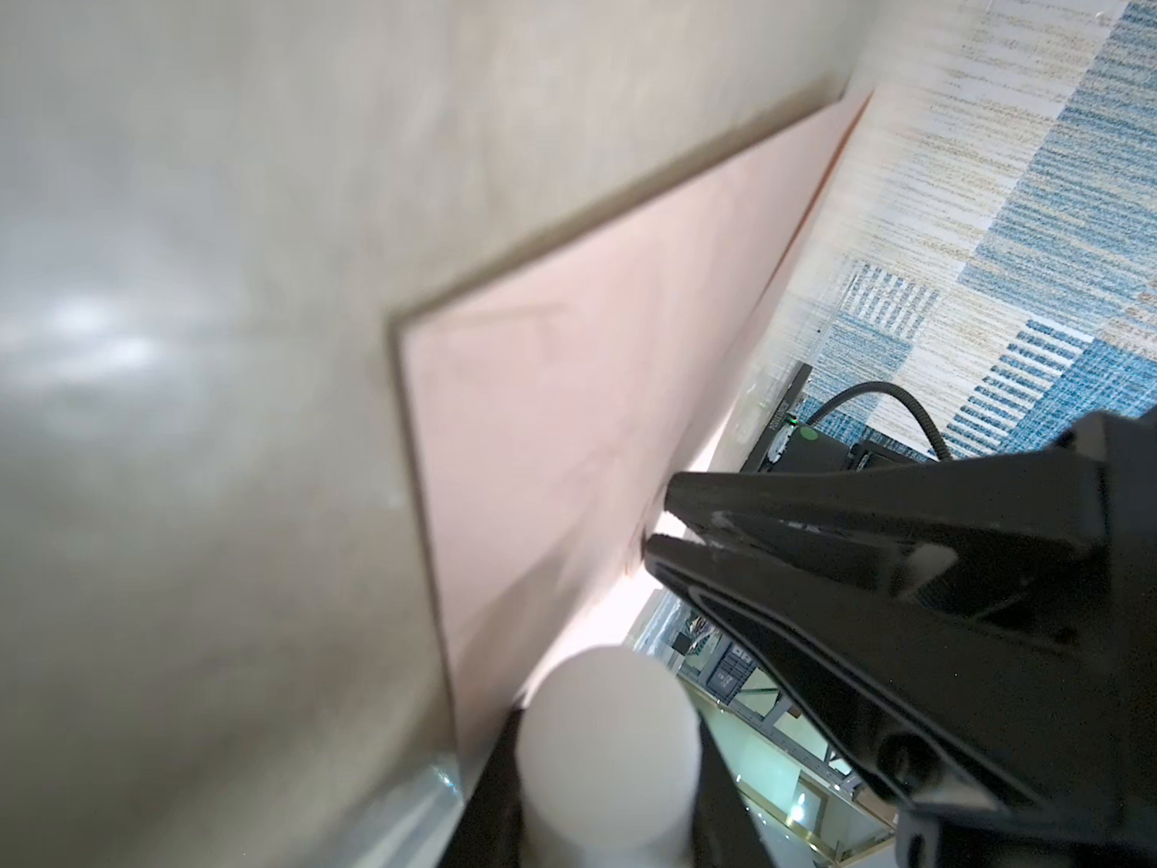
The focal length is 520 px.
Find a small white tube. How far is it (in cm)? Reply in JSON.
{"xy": [607, 739], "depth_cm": 6.4}
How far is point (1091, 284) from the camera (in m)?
0.53
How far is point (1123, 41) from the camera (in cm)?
44.8
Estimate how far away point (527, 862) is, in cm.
7.0
